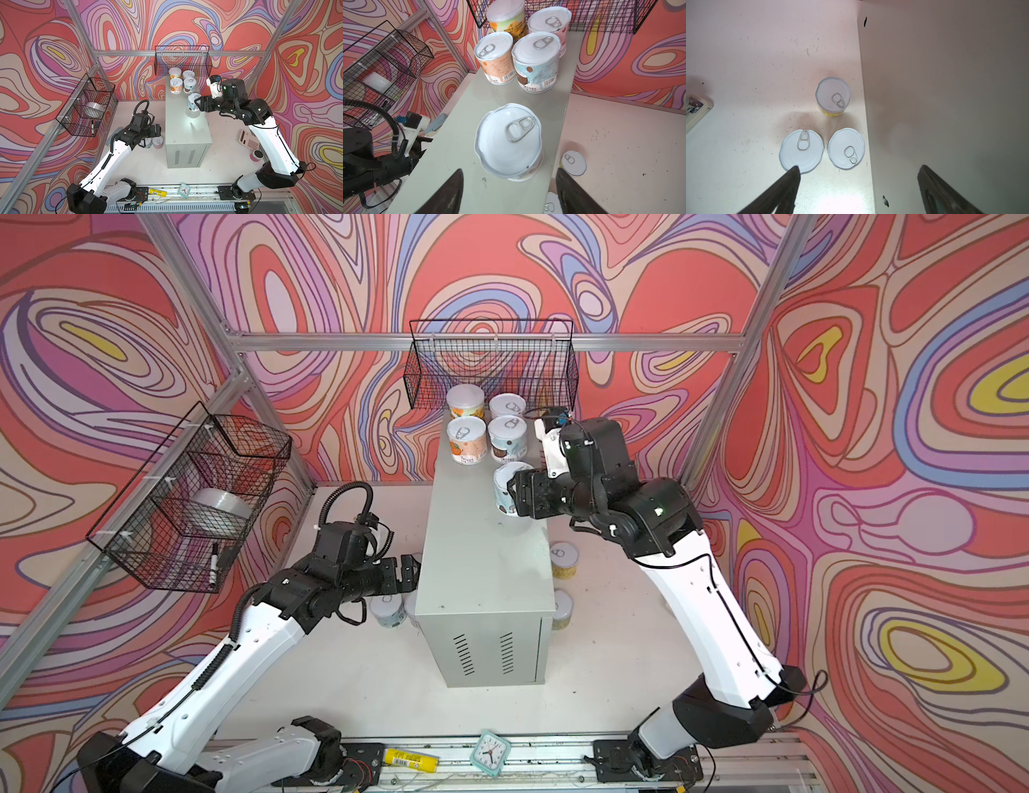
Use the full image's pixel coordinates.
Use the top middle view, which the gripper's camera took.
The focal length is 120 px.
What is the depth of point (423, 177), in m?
0.19
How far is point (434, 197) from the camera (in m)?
0.07
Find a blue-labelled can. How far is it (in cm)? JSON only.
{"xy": [508, 143], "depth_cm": 12.5}
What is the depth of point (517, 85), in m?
0.24
